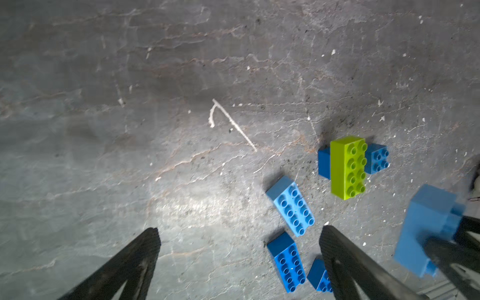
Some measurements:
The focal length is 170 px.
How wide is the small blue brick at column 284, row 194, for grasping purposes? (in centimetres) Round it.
The small blue brick at column 284, row 194 has a width of 3 cm.
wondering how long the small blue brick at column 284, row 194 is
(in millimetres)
At its longest, the small blue brick at column 284, row 194 measures roughly 66 mm.
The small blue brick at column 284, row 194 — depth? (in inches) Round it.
The estimated depth of the small blue brick at column 284, row 194 from the camera is 7 in.
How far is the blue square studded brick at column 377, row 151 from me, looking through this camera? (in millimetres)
Relative to the camera, the blue square studded brick at column 377, row 151 sits at a depth of 233 mm.
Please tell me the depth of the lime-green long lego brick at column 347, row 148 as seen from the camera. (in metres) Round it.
The lime-green long lego brick at column 347, row 148 has a depth from the camera of 0.18 m.
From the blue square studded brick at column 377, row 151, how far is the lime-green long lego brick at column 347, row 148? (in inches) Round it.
The Euclidean distance from the blue square studded brick at column 377, row 151 to the lime-green long lego brick at column 347, row 148 measures 4 in.
